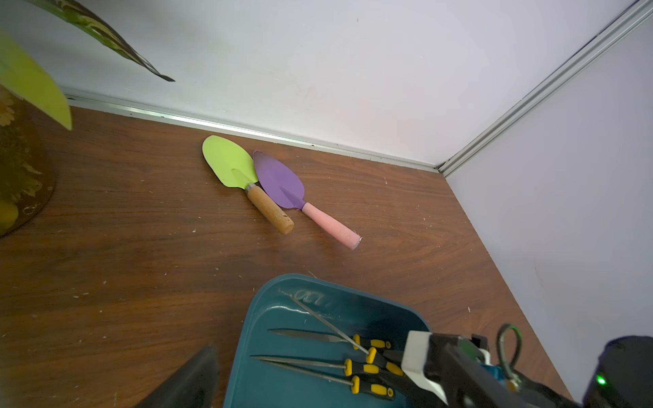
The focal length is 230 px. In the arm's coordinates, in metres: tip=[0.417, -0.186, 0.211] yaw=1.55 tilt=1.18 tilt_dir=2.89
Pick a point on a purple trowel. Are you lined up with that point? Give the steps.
Purple trowel: pixel (282, 184)
Spot straight below the gripper: (234, 385)
Error right in the picture ≈ 0.013 m
Error up in the picture ≈ 0.255 m
Picture right, in the arm's axes = (cos(yaw), sin(yaw)) = (cos(1.55), sin(1.55)) = (0.021, 1.000)
Picture up, in the arm's axes = (-sin(yaw), cos(yaw)) = (-1.000, 0.021)
Move = error right · picture right + error up · picture up = 0.013 · (0.021, 1.000) + 0.255 · (-1.000, 0.021) = (-0.255, 0.018) m
Target = tip + move = (0.417, -0.186) + (-0.255, 0.018) = (0.162, -0.168) m
Distance to move = √((-0.255)² + 0.018²) = 0.256 m
Lined up (within 0.02 m)? 0.256 ≥ 0.02, so no
